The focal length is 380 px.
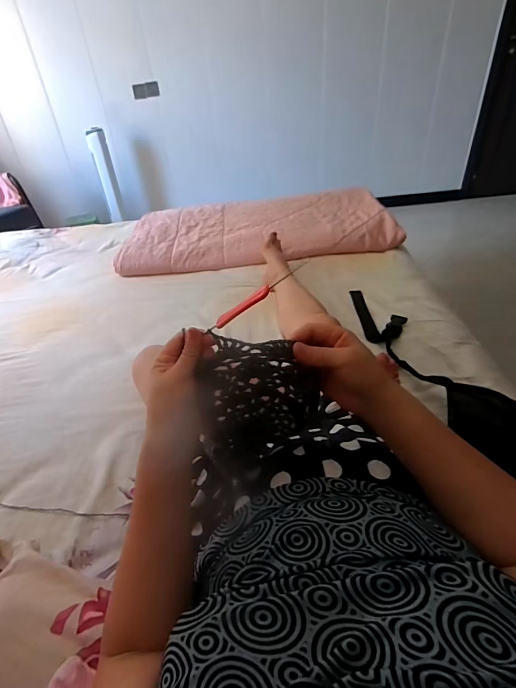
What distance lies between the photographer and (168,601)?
0.331 metres

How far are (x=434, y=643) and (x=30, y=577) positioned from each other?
16.82 inches

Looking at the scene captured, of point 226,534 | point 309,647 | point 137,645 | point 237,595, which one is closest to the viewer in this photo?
point 309,647

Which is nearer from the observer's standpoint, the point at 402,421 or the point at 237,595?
the point at 237,595

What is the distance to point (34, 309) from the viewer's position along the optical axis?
43.91 inches

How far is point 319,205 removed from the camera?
145.5cm

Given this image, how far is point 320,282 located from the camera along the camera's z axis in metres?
1.067

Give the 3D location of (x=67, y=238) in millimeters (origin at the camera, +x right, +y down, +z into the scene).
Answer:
(-803, -445, 1559)

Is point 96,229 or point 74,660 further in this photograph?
point 96,229

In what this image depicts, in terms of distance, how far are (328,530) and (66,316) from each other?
1.011m

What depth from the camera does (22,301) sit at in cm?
115.4

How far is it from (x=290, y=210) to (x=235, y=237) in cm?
30.0

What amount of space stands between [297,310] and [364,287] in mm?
255

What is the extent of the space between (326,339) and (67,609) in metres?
0.401

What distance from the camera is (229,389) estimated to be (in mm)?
367

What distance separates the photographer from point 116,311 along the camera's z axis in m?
1.084

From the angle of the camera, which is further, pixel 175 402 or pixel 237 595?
pixel 175 402

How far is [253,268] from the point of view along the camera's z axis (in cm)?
124.6

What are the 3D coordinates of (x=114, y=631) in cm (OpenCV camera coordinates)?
(-12.3, 24.7, 30.8)

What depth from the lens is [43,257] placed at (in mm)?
1431

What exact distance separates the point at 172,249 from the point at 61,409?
66.3cm

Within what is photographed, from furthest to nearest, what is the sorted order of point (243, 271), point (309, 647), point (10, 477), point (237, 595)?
point (243, 271) > point (10, 477) > point (237, 595) > point (309, 647)

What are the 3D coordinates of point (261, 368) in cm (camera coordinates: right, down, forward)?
(0.3, 2.4, 36.9)
